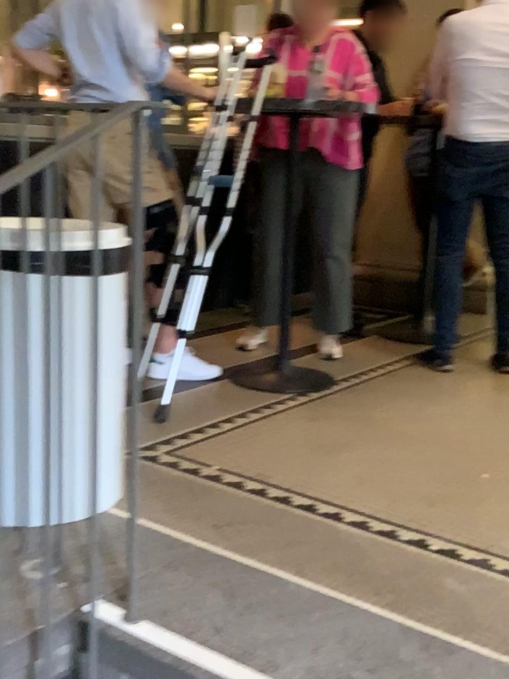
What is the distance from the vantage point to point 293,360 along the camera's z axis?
400 centimetres

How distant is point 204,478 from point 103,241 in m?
0.78

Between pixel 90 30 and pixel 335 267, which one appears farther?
pixel 335 267

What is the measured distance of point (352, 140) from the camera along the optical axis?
3742 mm

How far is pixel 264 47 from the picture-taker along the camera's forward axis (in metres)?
4.18

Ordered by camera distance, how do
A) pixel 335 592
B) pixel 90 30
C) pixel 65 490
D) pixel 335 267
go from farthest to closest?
pixel 335 267 > pixel 90 30 > pixel 65 490 > pixel 335 592

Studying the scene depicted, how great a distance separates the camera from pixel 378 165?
4940 mm

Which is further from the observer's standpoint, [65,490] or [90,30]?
[90,30]

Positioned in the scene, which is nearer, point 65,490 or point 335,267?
point 65,490

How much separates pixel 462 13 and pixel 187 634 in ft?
9.82

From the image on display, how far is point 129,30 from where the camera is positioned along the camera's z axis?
3.33 metres

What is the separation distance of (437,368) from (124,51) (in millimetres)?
1864

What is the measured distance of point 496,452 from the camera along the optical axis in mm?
2903

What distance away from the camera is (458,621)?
185cm

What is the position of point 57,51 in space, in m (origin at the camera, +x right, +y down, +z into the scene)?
(-0.77, -1.12, 3.50)

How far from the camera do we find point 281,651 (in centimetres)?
171

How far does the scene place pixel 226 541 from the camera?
218cm

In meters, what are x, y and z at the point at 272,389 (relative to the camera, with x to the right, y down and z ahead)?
(0.07, 0.20, 3.54)

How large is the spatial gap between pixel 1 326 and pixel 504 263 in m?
2.70

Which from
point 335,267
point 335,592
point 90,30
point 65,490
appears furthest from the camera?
point 335,267

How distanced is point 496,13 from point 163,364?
6.62 ft

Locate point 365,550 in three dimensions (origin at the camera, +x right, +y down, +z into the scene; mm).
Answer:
(264, 502, 2173)

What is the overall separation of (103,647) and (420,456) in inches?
53.8
